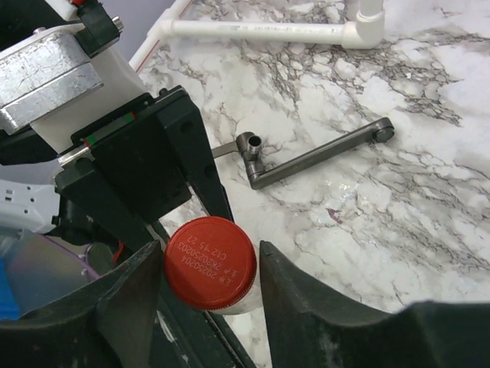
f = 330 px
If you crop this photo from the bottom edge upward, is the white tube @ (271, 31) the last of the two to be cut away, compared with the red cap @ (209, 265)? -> Yes
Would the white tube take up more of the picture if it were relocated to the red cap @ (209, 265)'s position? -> Yes
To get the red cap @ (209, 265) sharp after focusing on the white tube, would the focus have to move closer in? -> Yes
